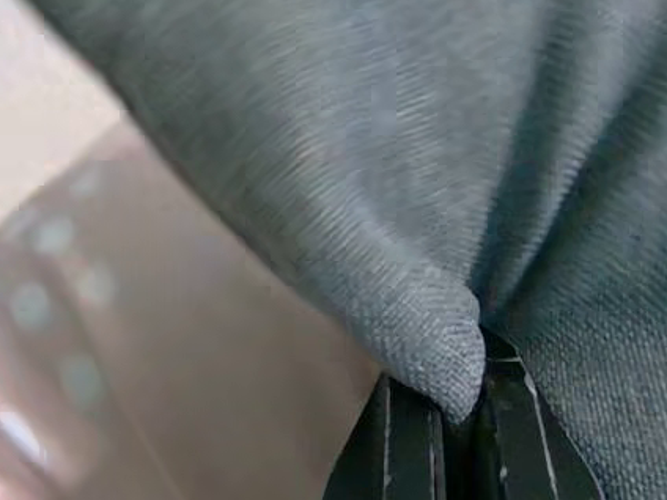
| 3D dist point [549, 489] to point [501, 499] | 0.6cm |
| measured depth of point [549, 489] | 6.8cm |
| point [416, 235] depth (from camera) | 8.1cm |
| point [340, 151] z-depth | 7.5cm |
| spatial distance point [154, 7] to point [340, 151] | 2.8cm |
